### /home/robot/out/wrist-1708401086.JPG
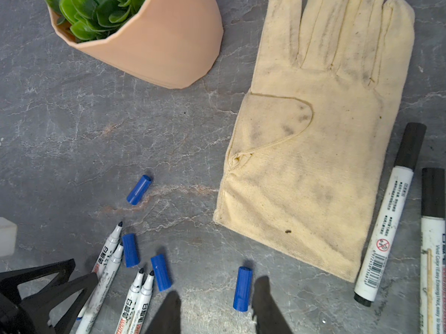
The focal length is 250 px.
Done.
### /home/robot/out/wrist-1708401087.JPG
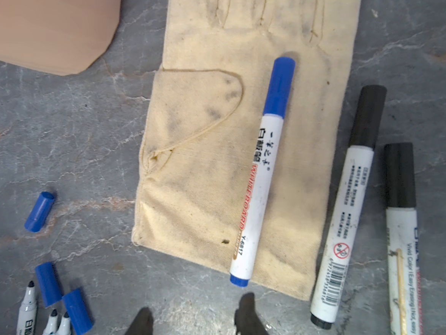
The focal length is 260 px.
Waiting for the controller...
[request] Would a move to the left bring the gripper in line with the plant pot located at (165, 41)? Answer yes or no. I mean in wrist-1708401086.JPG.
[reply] yes
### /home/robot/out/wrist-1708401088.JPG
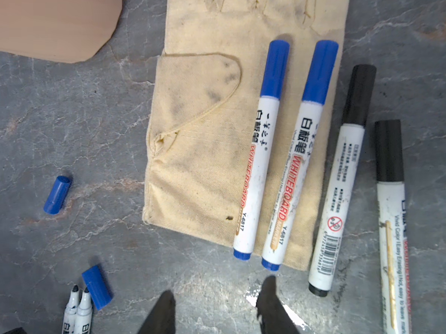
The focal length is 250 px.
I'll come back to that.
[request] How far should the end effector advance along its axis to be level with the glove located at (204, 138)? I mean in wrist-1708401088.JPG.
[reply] 118 mm from the fingertips.
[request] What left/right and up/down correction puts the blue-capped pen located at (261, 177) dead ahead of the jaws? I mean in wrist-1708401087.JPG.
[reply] 42 mm right and 16 mm up should do it.
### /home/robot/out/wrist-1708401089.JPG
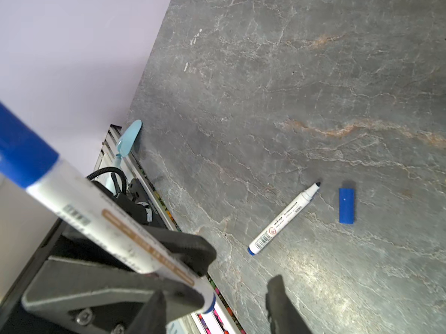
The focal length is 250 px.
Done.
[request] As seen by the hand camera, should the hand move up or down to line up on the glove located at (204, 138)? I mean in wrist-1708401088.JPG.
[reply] Up.
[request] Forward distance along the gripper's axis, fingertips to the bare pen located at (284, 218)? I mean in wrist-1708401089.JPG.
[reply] 176 mm from the fingertips.
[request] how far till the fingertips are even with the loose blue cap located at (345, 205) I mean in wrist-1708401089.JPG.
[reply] Around 146 mm to go.
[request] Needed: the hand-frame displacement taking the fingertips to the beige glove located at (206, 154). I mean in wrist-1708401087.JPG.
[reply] 10 mm right, 17 mm up and 112 mm forward in the hand's frame.
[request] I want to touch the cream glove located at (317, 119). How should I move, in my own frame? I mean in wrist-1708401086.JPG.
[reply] The cream glove located at (317, 119) is 92 mm right, 16 mm up and 157 mm forward.
